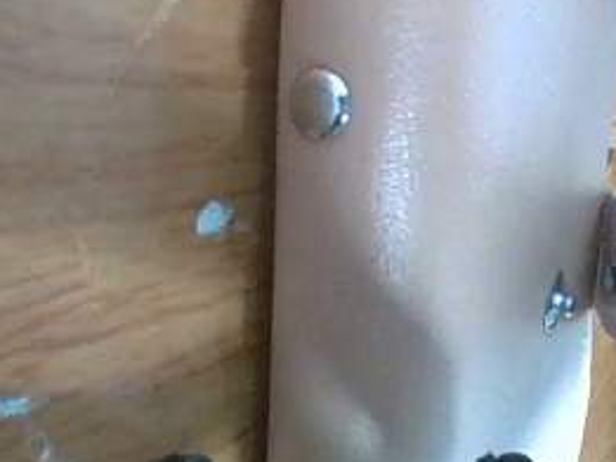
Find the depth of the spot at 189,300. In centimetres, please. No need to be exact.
about 9 centimetres
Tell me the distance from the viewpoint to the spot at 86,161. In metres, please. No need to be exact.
about 0.08 metres
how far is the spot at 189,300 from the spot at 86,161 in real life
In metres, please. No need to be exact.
about 0.02 metres
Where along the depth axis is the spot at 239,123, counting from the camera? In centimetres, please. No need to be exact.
about 9 centimetres
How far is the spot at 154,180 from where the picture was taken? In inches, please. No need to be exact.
about 3 inches
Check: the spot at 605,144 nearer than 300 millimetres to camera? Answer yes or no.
yes
